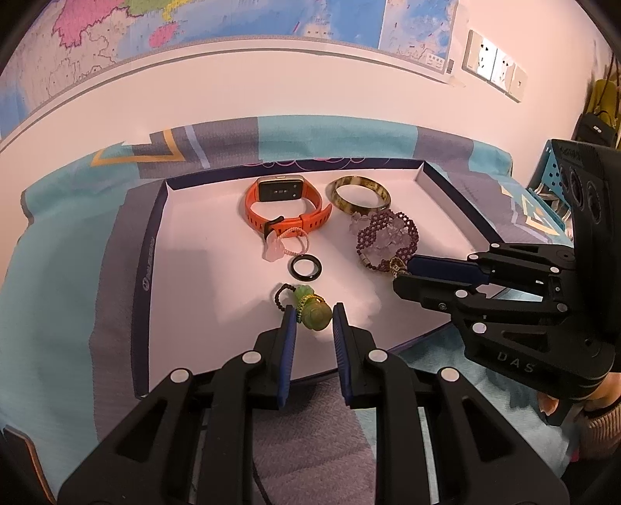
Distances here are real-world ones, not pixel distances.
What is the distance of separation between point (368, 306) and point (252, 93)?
0.902 ft

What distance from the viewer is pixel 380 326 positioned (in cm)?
14.7

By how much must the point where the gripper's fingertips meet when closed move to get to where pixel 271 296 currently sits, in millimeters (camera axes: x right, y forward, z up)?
(-27, 22, 5)

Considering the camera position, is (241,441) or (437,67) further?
(437,67)

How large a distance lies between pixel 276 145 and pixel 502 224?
323 mm

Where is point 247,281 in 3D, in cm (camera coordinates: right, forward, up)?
(-4.5, 15.8, -2.1)

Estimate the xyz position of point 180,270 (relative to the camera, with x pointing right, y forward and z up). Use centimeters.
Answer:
(-9.7, 15.5, -1.4)

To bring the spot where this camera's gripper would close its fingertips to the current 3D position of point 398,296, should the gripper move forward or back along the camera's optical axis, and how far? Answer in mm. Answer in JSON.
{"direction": "forward", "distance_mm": 33}

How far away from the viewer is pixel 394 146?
335 millimetres

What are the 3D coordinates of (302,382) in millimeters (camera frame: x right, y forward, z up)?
(-5, 98, -61)

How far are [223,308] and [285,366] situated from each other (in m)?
0.079

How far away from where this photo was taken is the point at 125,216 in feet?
0.609

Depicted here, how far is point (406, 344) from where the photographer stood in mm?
110

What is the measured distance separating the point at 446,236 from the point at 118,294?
298mm

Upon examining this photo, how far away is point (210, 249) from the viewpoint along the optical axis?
0.563ft

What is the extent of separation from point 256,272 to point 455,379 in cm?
13.8

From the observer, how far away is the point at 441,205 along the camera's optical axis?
25.0cm

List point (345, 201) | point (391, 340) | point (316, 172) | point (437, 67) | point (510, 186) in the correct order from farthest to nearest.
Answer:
point (510, 186) → point (437, 67) → point (316, 172) → point (345, 201) → point (391, 340)

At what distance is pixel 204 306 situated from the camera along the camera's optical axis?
0.141 metres

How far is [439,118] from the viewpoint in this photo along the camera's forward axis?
337 millimetres

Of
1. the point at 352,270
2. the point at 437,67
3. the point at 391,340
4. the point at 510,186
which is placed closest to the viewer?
the point at 391,340

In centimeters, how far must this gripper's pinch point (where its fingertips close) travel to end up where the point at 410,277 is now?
6.5

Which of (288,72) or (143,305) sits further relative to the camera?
(288,72)

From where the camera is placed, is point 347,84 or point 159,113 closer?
point 159,113

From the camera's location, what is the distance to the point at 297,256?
0.566 ft

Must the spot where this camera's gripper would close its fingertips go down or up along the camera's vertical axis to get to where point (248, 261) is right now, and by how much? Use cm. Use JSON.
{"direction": "up", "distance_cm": 2.7}

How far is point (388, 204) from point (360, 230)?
0.195ft
